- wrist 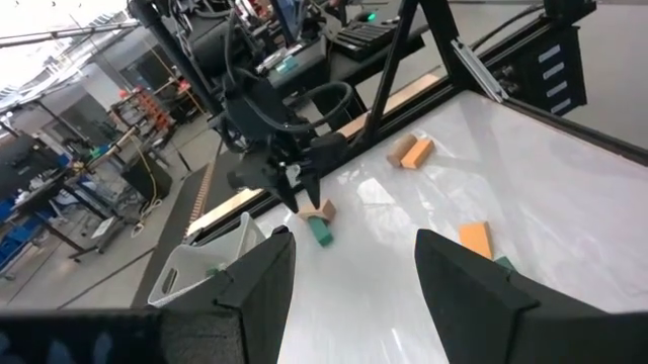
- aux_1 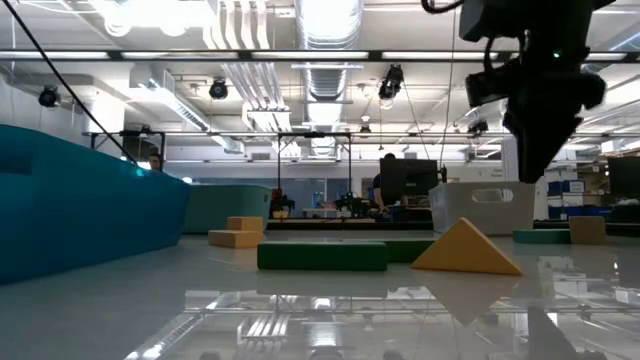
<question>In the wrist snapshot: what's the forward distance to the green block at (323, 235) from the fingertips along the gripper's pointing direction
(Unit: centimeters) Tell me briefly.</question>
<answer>37.9 centimetres from the fingertips.</answer>
